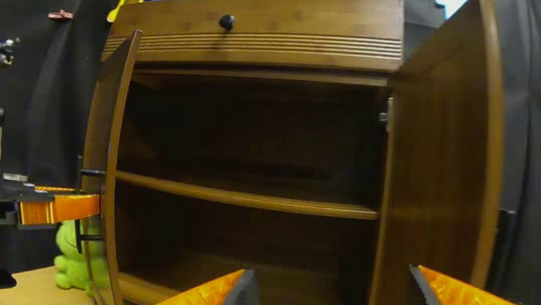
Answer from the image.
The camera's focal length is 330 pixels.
How far is point (x=163, y=227) to point (x=170, y=239)? In centimetres, please. Leave out the unit. 6.2
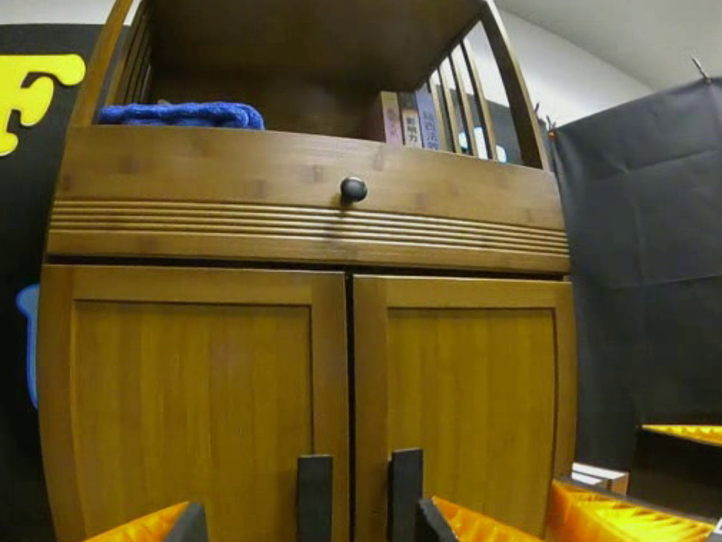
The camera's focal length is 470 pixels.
How far is the wooden shoe cabinet at (x=312, y=343) to the round knob at (x=353, y=189)? In centimetres, please. Leave out the unit. 16.8
